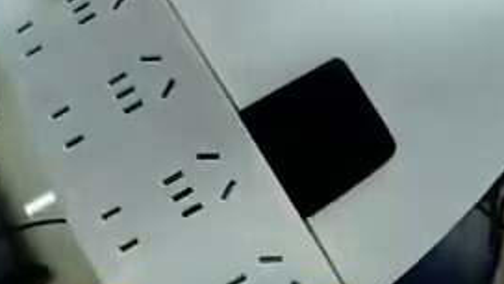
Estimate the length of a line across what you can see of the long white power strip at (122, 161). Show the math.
Physical size ≈ 7.2 cm
Opposite edges: (58, 201), (227, 98)
Size in the image = √((227 − 58)² + (201 − 98)²) = 198 px
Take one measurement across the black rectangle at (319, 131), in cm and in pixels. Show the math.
Physical size ≈ 5.0 cm
Opposite edges: (289, 82), (353, 186)
Size in the image = √((353 − 289)² + (186 − 82)²) = 122 px
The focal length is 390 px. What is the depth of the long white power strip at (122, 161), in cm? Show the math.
Distance = focal length × physical size / size in the image = 390 × 7.2 / 198 = 14.2 cm
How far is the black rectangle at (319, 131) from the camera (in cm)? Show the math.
Distance = focal length × physical size / size in the image = 390 × 5.0 / 122 = 16.0 cm
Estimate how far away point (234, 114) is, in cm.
13.9
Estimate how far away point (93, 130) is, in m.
0.14
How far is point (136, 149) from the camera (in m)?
0.13
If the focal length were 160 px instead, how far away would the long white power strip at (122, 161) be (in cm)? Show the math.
Distance = focal length × physical size / size in the image = 160 × 7.2 / 198 = 5.8 cm
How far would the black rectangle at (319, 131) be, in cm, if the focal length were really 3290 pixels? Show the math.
Distance = focal length × physical size / size in the image = 3290 × 5.0 / 122 = 134.8 cm
